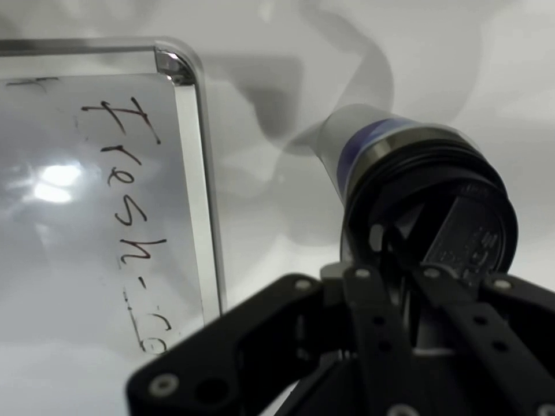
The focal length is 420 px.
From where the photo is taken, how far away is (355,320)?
0.097 metres

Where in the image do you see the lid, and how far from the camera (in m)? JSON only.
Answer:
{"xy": [472, 239], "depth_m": 0.161}

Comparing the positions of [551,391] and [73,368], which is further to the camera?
[73,368]

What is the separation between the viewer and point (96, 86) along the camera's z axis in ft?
0.770

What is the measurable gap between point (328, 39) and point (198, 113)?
0.088 m

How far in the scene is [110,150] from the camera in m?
0.252

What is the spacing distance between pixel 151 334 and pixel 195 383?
25.0 cm

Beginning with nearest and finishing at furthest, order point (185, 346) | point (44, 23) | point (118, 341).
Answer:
1. point (185, 346)
2. point (44, 23)
3. point (118, 341)

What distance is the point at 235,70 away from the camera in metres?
0.247

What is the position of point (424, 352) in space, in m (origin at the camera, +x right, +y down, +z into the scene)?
(0.034, 0.033, 0.096)

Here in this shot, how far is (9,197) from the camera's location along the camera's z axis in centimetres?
25.5

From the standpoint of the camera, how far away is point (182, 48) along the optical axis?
0.237m

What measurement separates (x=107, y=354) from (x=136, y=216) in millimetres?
117

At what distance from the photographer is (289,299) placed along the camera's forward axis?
113 mm

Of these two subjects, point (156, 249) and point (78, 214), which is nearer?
point (78, 214)

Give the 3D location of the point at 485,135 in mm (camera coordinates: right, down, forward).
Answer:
(147, -51, 295)

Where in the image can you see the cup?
(347,132)

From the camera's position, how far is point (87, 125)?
9.58 inches

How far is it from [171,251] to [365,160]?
6.40 inches
